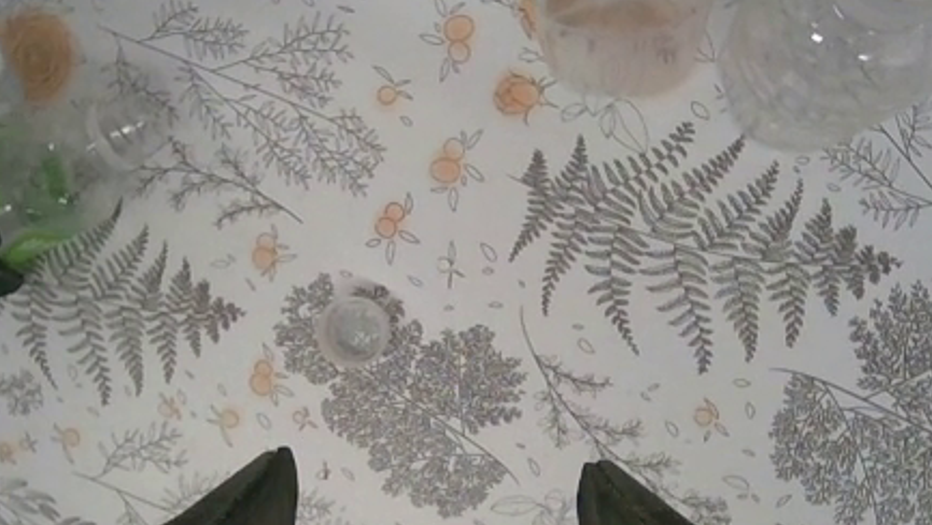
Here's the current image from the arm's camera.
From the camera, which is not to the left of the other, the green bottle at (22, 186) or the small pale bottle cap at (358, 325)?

the small pale bottle cap

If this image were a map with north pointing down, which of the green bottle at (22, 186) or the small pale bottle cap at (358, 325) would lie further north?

the small pale bottle cap

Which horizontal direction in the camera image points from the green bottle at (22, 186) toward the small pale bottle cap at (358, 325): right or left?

right

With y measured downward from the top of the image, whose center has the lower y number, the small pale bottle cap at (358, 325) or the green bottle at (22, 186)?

the green bottle

